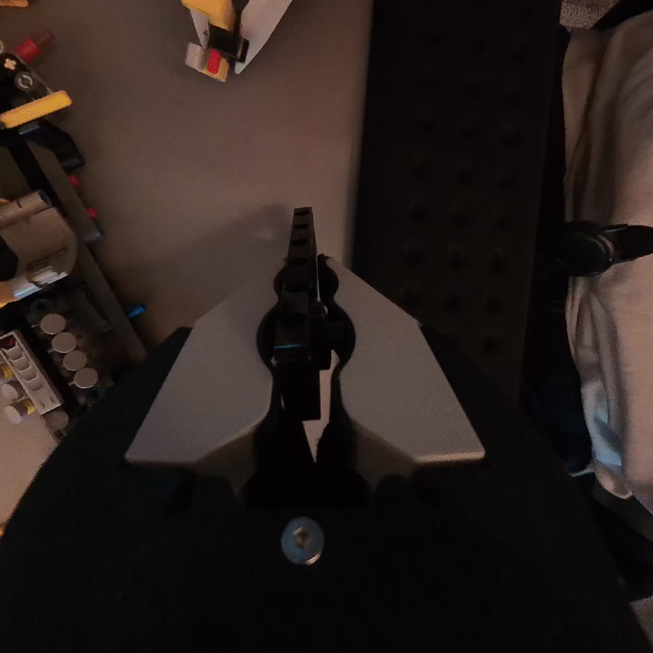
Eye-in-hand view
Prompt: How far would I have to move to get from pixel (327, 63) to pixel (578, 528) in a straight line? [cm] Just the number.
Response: 21

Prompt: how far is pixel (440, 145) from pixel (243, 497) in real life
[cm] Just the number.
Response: 19

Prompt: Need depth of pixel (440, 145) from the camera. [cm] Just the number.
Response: 17

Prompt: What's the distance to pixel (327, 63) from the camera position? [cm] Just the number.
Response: 17

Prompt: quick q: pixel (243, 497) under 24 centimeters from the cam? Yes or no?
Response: Yes.

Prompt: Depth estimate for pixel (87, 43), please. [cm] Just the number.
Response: 15

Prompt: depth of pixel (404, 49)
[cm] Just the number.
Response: 16

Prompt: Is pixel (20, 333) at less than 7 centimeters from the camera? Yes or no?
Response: No.

